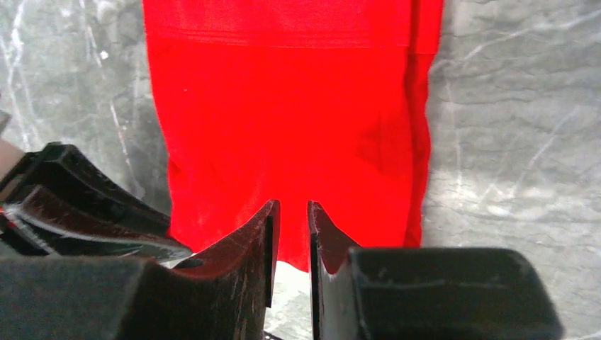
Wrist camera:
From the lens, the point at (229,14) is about 169 mm away.
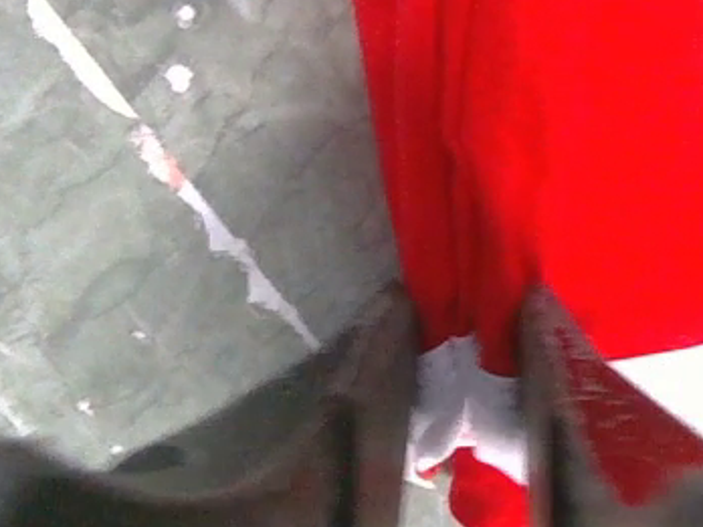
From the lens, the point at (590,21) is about 127 mm away.
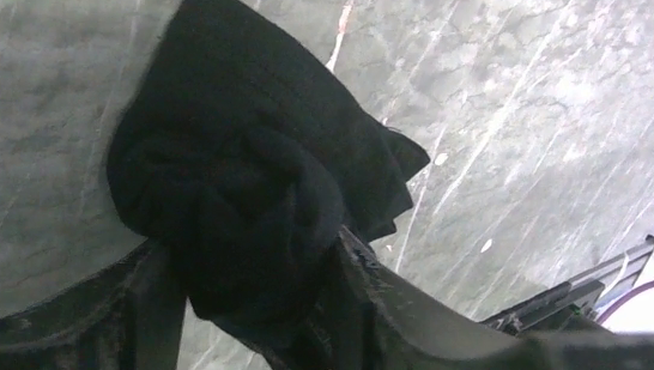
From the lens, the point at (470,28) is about 205 mm away.
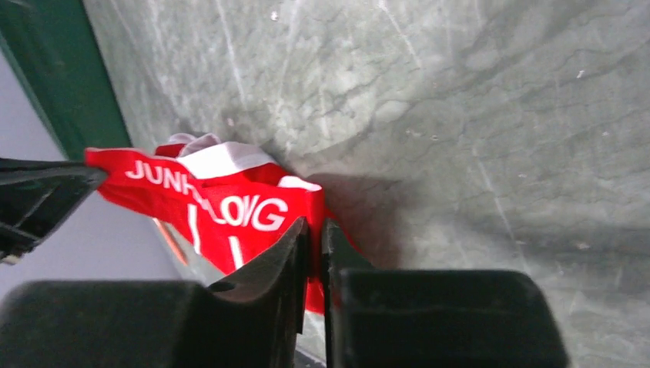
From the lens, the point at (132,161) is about 301 mm away.
